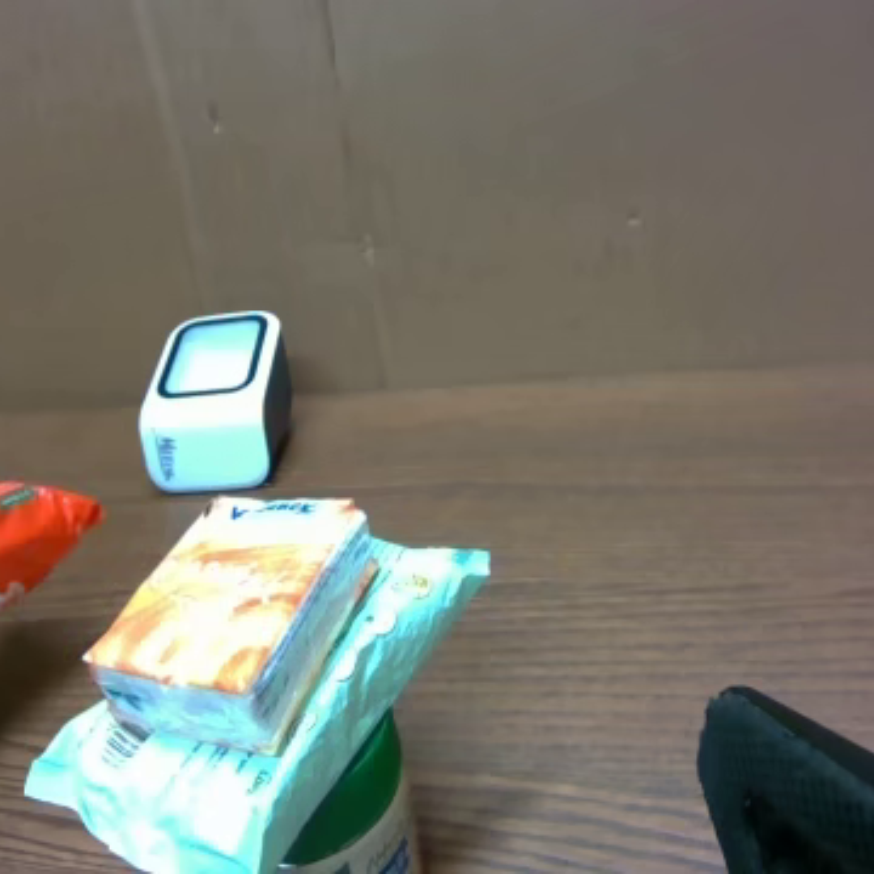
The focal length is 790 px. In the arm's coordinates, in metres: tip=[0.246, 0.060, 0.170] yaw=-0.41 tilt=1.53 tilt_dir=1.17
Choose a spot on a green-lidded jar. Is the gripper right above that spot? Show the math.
Green-lidded jar: pixel (360, 833)
Where the gripper would land: below the image
Error right in the image ≈ -0.014 m
Error up in the image ≈ 0.074 m
Image right, in the arm's axes = (cos(yaw), sin(yaw)) = (cos(-0.41), sin(-0.41)) = (0.917, -0.399)
Image up, in the arm's axes = (-sin(yaw), cos(yaw)) = (0.399, 0.917)
Move = error right × image right + error up × image up = -0.014 × (0.917, -0.399) + 0.074 × (0.399, 0.917) = (0.017, 0.073) m
Goal = tip + move = (0.246, 0.060) + (0.017, 0.073) = (0.263, 0.133) m
Distance to move = √(0.017² + 0.073²) = 0.075 m
Lined up (within 0.02 m)? 0.075 ≥ 0.02, so no
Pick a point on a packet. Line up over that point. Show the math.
Packet: pixel (193, 804)
Where the gripper would land: below the image
Error right in the image ≈ -0.048 m
Error up in the image ≈ 0.059 m
Image right, in the arm's axes = (cos(yaw), sin(yaw)) = (cos(-0.41), sin(-0.41)) = (0.917, -0.399)
Image up, in the arm's axes = (-sin(yaw), cos(yaw)) = (0.399, 0.917)
Move = error right × image right + error up × image up = -0.048 × (0.917, -0.399) + 0.059 × (0.399, 0.917) = (-0.020, 0.073) m
Goal = tip + move = (0.246, 0.060) + (-0.020, 0.073) = (0.226, 0.133) m
Distance to move = √((-0.020)² + 0.073²) = 0.076 m
Lined up before the move (within 0.02 m)? 0.076 ≥ 0.02, so no
